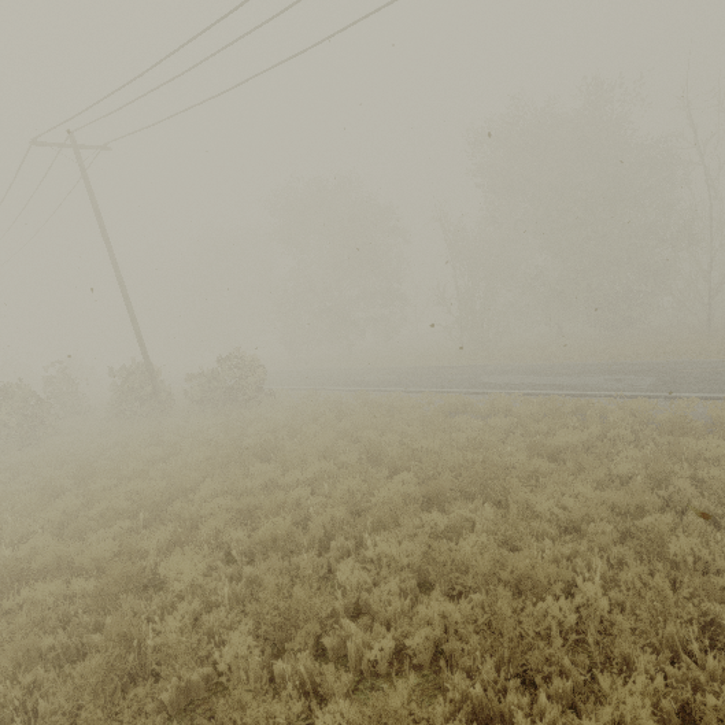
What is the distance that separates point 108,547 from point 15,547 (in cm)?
219

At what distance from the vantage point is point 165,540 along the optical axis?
7.51 m

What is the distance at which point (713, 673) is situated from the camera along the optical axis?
3.85 m

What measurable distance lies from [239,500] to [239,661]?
170 inches

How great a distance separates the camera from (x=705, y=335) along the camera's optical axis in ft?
81.3

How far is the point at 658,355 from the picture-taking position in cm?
2143

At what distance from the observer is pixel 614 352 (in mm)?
22247

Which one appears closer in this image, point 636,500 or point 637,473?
point 636,500

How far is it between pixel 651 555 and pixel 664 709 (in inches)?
84.7

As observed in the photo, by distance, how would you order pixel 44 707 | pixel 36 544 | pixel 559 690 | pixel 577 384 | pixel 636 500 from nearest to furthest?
pixel 559 690 < pixel 44 707 < pixel 636 500 < pixel 36 544 < pixel 577 384

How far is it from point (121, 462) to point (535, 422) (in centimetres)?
1158

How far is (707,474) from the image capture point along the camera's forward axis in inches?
281

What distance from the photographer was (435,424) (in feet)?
42.5

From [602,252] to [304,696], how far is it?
3357 cm

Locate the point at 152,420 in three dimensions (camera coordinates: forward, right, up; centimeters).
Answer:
(1817, -858, -235)

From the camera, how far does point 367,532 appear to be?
7.17 m

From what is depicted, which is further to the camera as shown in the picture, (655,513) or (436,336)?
(436,336)

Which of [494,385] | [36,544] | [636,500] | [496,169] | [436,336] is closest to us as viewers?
[636,500]

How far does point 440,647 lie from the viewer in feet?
14.9

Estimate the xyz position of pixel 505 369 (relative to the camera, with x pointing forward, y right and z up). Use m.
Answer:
(21.36, 7.00, -0.33)

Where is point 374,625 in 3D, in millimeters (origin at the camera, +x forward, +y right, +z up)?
(4912, 140, -2933)

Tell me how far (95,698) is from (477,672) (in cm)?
380

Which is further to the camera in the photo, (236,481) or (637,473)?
(236,481)
